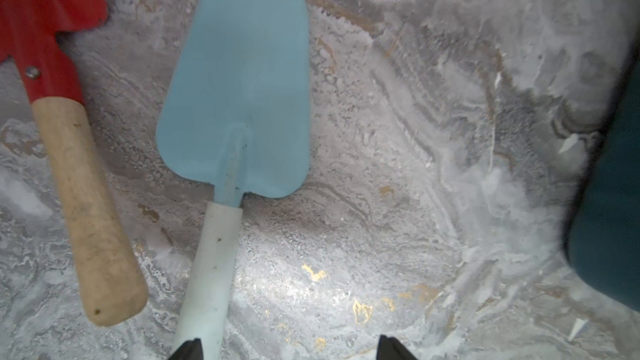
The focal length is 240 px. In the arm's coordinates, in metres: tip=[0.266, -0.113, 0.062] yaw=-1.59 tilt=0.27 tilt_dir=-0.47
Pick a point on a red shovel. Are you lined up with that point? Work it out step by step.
Red shovel: pixel (3, 23)
Where the gripper would land: (280, 282)
Error right in the image ≈ -0.110 m
Error up in the image ≈ 0.119 m
Image right, in the arm's axes = (cos(yaw), sin(yaw)) = (cos(-1.59), sin(-1.59)) = (-0.019, -1.000)
Image up, in the arm's axes = (-sin(yaw), cos(yaw)) = (1.000, -0.019)
Move = error right · image right + error up · image up = -0.110 · (-0.019, -1.000) + 0.119 · (1.000, -0.019) = (0.121, 0.108) m
New position = tip + move = (0.266, -0.113) + (0.121, 0.108) = (0.387, -0.005) m
Distance to move = √(0.121² + 0.108²) = 0.162 m
Lined up (within 0.02 m)? 0.162 ≥ 0.02, so no
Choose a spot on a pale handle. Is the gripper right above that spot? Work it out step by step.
Pale handle: pixel (113, 289)
Where the gripper would land: (280, 282)
Error right in the image ≈ -0.067 m
Error up in the image ≈ 0.022 m, after correcting for the viewing angle (in raw pixels, the point is below the landing spot)
Image right, in the arm's axes = (cos(yaw), sin(yaw)) = (cos(-1.59), sin(-1.59)) = (-0.019, -1.000)
Image up, in the arm's axes = (-sin(yaw), cos(yaw)) = (1.000, -0.019)
Move = error right · image right + error up · image up = -0.067 · (-0.019, -1.000) + 0.022 · (1.000, -0.019) = (0.023, 0.067) m
New position = tip + move = (0.266, -0.113) + (0.023, 0.067) = (0.289, -0.046) m
Distance to move = √(0.023² + 0.067²) = 0.071 m
Lined up (within 0.02 m)? 0.071 ≥ 0.02, so no
